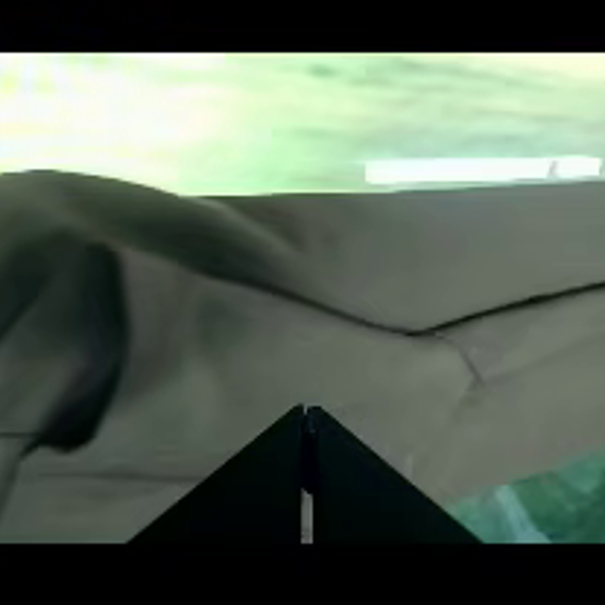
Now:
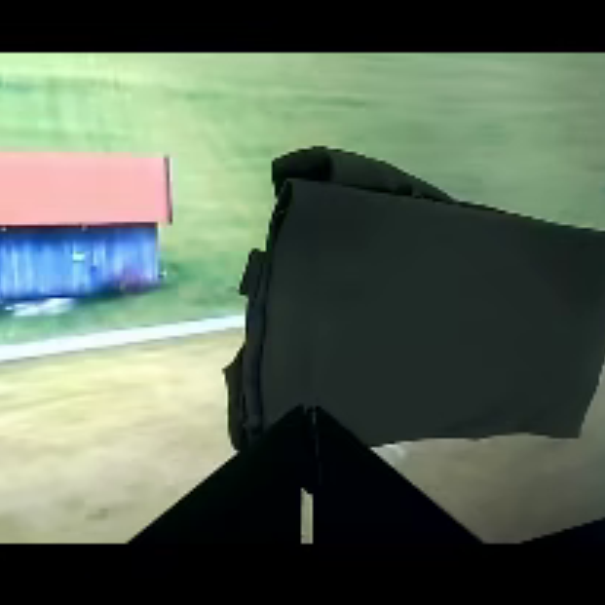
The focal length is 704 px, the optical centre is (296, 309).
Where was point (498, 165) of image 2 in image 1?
out of view
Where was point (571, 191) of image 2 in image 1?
out of view
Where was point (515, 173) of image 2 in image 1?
out of view
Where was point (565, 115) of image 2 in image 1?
out of view
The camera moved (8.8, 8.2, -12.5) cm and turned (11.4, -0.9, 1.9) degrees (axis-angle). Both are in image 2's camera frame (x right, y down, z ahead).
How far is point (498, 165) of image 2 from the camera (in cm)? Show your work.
Match in image 1: out of view, so can't triangulate
Depth by eye ≈ 52.5 cm
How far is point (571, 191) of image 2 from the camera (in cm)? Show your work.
Match in image 1: out of view, so can't triangulate
Depth by eye ≈ 56.9 cm
